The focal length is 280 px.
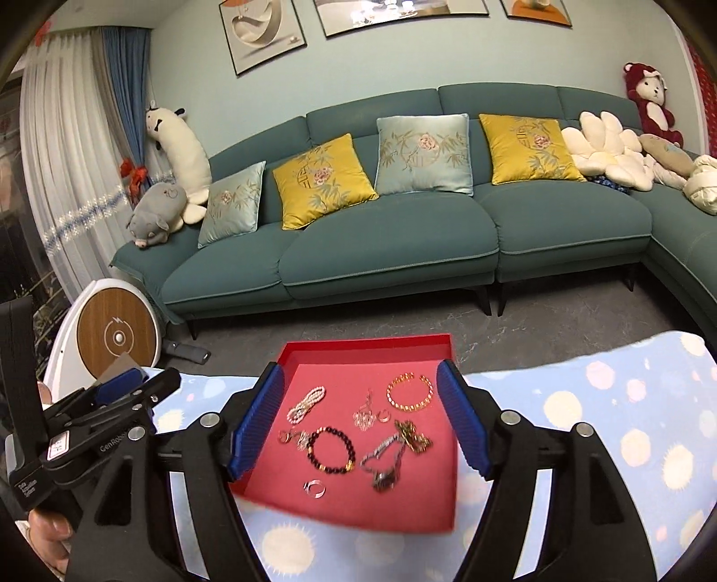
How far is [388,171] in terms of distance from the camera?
108.3 centimetres

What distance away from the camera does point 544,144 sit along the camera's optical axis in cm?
83.4

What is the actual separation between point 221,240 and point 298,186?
49.0 centimetres

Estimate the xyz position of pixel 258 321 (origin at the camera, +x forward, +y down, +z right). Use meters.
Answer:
(1.306, 0.152, -0.501)

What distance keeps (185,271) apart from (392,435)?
1180 millimetres

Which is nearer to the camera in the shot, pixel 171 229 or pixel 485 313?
pixel 485 313

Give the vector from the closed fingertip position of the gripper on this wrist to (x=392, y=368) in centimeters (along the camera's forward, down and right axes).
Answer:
(24.2, 7.1, 4.6)

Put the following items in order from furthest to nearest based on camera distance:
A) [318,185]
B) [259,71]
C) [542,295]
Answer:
1. [259,71]
2. [318,185]
3. [542,295]

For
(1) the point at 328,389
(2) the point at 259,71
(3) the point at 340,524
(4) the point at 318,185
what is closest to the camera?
(3) the point at 340,524

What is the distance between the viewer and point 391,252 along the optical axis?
2.585ft

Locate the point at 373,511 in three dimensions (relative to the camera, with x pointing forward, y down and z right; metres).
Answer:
(0.210, 0.220, 0.014)

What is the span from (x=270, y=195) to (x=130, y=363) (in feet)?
3.403

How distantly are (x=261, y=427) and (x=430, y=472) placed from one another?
9.00 inches

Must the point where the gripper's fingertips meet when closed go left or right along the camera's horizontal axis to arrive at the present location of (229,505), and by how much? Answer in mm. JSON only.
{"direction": "left", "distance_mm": 32}

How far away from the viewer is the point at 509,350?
0.780 meters

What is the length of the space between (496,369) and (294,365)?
0.630 meters

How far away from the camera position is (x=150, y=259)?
106.0 centimetres

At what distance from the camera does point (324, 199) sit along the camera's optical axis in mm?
1091

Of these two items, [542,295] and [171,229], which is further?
[171,229]

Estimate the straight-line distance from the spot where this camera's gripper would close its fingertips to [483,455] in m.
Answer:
0.074

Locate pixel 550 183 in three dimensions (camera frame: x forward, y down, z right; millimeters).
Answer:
(807, -409, 729)

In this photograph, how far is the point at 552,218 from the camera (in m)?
0.669

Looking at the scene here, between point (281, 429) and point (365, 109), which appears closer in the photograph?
point (281, 429)

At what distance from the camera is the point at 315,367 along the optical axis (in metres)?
0.406

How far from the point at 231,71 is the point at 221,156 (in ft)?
1.943

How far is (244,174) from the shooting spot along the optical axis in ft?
4.092

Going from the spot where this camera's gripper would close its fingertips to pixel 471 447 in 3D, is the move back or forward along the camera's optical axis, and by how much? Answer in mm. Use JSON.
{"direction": "back", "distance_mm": 53}
